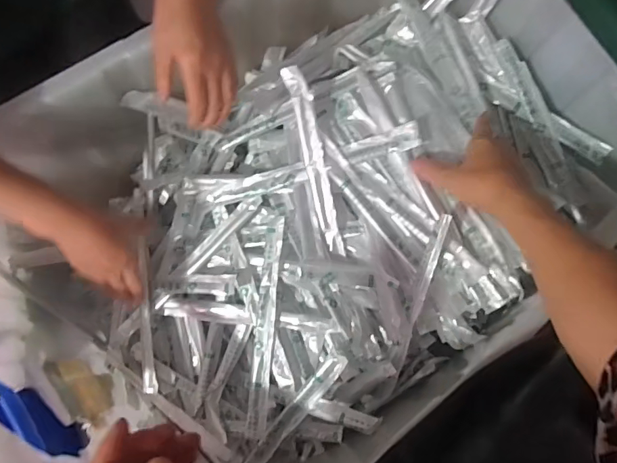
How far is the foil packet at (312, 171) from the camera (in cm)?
58.2
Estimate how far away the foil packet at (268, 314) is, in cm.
60.8
